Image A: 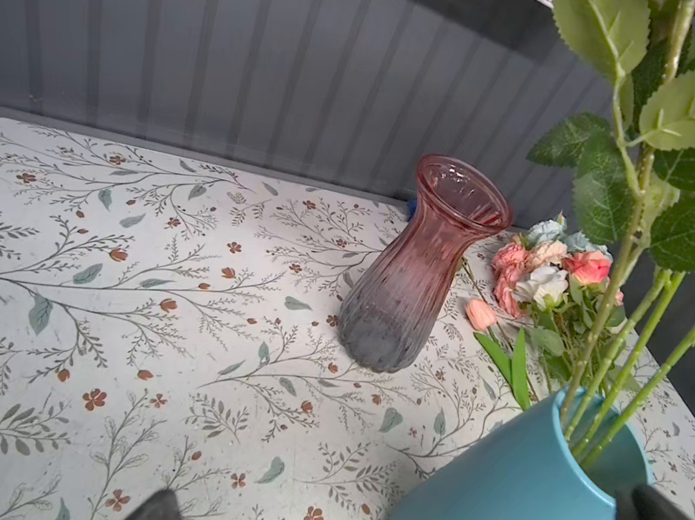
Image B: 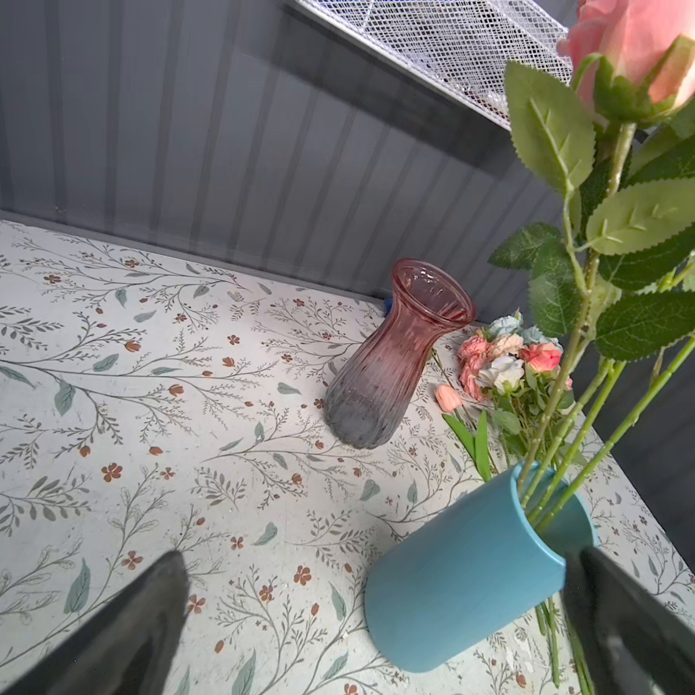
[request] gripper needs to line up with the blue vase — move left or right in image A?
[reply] right
